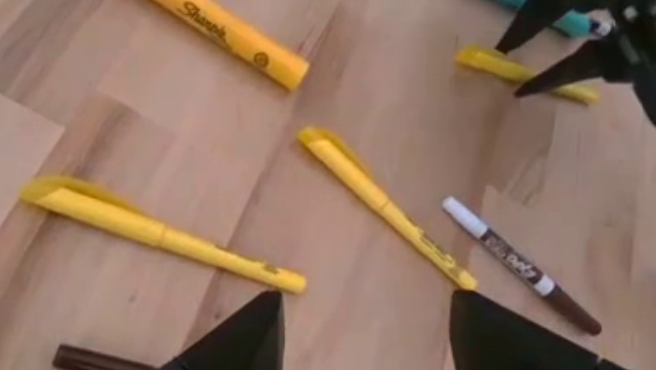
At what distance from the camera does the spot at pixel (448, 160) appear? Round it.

0.36 m

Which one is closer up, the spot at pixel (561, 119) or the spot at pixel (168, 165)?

the spot at pixel (168, 165)

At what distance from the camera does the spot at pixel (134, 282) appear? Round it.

0.25 m

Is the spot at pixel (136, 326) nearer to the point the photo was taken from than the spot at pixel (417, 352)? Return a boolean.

true

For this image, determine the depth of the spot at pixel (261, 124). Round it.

0.31 m

